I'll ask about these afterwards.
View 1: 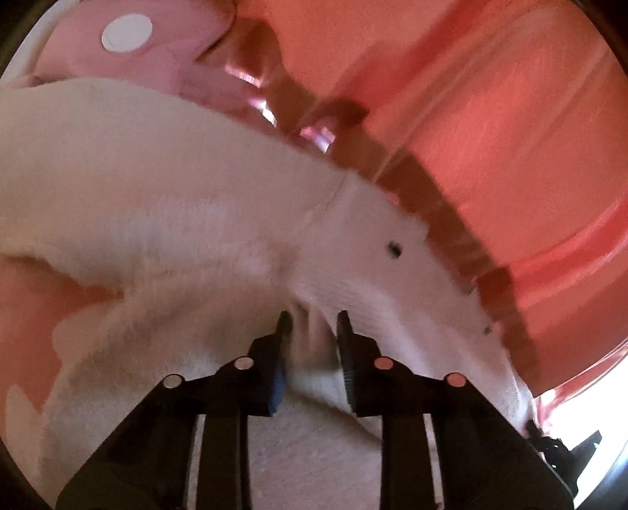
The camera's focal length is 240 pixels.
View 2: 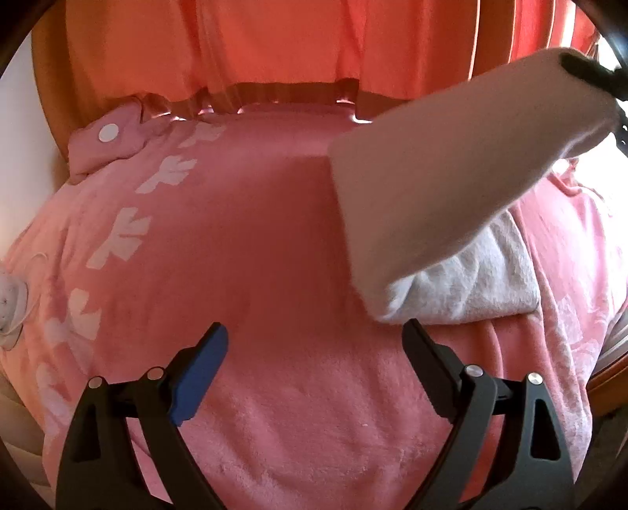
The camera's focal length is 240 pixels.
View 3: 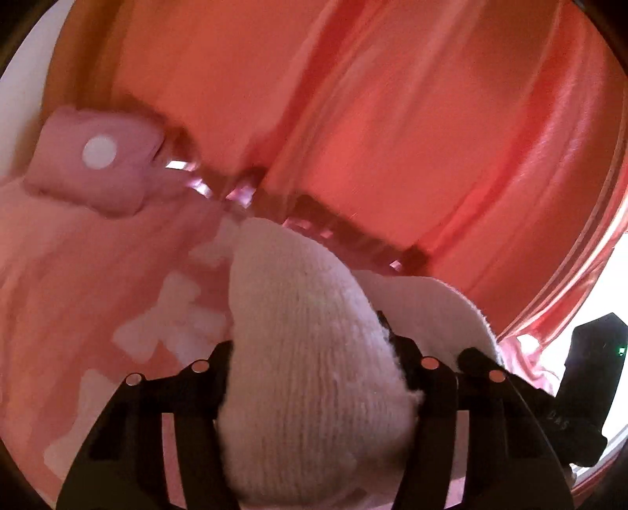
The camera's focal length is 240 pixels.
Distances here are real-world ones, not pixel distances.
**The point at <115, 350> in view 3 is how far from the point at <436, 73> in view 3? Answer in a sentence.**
The point at <436, 73> in view 3 and the point at <115, 350> in view 3 sit about 467 millimeters from each other.

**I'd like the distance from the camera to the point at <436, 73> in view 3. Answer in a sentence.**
The image puts the point at <436, 73> in view 3 at a depth of 222 millimeters.

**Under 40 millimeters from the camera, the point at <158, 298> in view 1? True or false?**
false

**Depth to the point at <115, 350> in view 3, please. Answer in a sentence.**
The point at <115, 350> in view 3 appears at a camera distance of 137 millimeters.

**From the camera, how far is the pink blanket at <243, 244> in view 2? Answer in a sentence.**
The pink blanket at <243, 244> in view 2 has a depth from the camera of 248 millimeters.

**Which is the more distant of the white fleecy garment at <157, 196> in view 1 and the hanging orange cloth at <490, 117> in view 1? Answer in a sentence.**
Of the white fleecy garment at <157, 196> in view 1 and the hanging orange cloth at <490, 117> in view 1, the one with the larger depth is the hanging orange cloth.

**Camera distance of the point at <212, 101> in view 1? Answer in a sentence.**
The point at <212, 101> in view 1 is at a depth of 192 millimeters.

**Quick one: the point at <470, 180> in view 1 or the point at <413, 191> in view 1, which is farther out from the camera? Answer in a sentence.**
Between the point at <470, 180> in view 1 and the point at <413, 191> in view 1, the one that lies farther from the camera is the point at <413, 191> in view 1.

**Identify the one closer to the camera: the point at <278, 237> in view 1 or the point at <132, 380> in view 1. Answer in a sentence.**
Looking at the point at <278, 237> in view 1 and the point at <132, 380> in view 1, the camera sits closer to the point at <132, 380> in view 1.

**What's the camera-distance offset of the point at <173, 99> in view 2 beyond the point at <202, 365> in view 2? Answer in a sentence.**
The point at <173, 99> in view 2 is more remote from the camera than the point at <202, 365> in view 2 by 314 millimeters.

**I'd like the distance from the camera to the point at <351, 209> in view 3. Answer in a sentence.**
The camera's distance to the point at <351, 209> in view 3 comes out to 381 millimeters.

